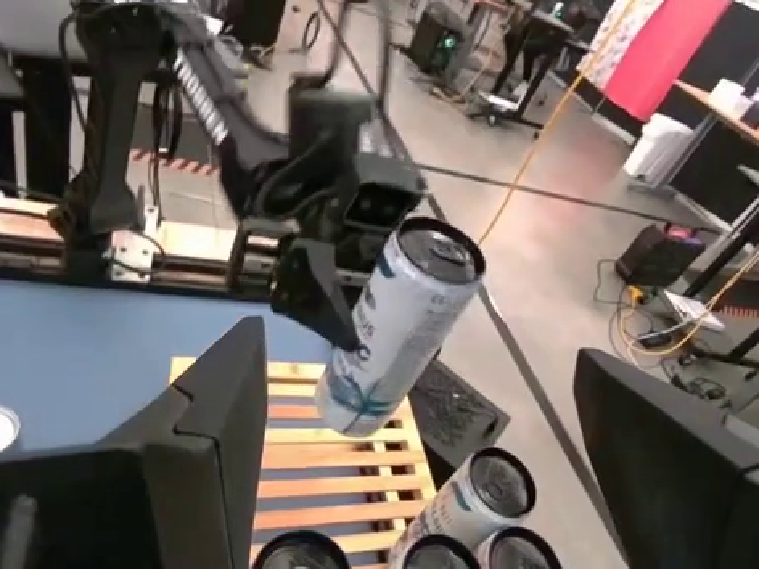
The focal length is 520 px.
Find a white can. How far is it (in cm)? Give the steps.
Location: (401, 319)
Edges: (356, 303), (435, 355)
Size in pixels = sqrt((435 - 356)**2 + (355 - 303)**2) = 95 px
Physical size ~ 5.8 cm
Distance from the camera = focal length * physical size / size in pixels = 520 * 5.8 / 95 = 31.7 cm
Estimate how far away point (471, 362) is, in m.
2.29
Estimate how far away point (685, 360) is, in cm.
295.3
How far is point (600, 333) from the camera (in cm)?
290.3
